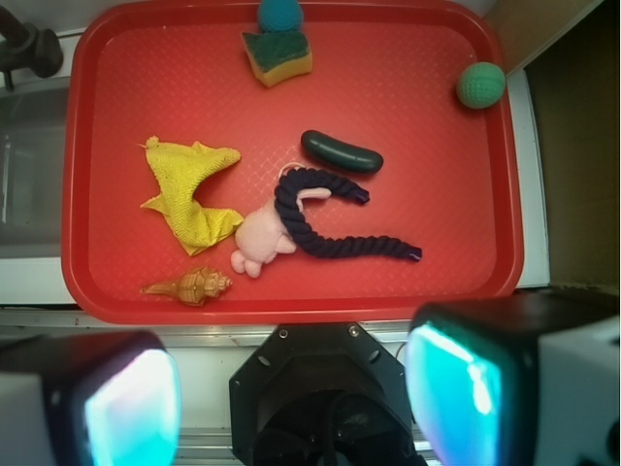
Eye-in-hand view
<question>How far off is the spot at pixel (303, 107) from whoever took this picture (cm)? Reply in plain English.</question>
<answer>The spot at pixel (303, 107) appears at a camera distance of 29.9 centimetres.</answer>
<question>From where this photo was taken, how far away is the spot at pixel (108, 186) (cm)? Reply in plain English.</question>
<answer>The estimated depth of the spot at pixel (108, 186) from the camera is 29.1 centimetres.</answer>
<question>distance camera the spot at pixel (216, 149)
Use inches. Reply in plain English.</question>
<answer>The spot at pixel (216, 149) appears at a camera distance of 11.6 inches.</answer>
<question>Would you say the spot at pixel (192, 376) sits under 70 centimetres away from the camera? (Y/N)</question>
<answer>Y.</answer>
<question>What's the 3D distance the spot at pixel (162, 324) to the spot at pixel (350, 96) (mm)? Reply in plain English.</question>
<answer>The 3D distance between the spot at pixel (162, 324) and the spot at pixel (350, 96) comes to 274 millimetres.</answer>
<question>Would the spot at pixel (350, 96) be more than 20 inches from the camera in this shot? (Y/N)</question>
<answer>N.</answer>
